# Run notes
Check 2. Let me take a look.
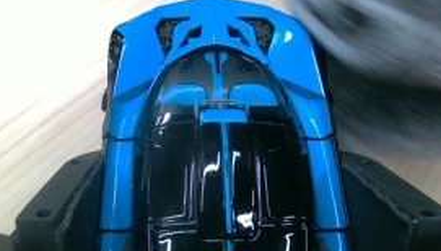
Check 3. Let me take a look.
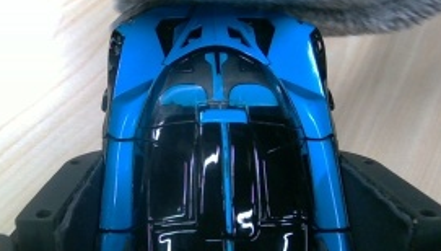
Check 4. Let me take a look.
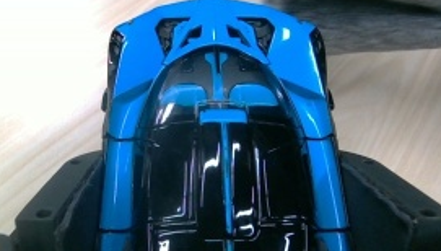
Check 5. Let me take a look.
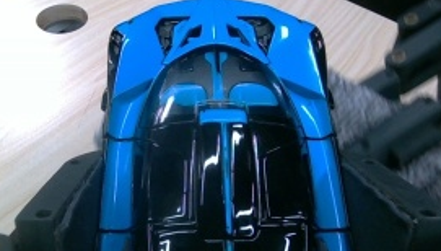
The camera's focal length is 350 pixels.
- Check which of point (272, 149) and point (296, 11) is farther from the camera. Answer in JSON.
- {"answer": "point (296, 11)"}
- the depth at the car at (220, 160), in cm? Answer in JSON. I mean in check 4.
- {"answer_cm": 8.1}
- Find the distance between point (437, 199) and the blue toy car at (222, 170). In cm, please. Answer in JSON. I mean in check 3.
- {"answer_cm": 16.9}
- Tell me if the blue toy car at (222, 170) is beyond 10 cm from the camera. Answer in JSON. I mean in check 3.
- {"answer": false}
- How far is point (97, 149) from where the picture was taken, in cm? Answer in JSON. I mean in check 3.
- {"answer_cm": 19.7}
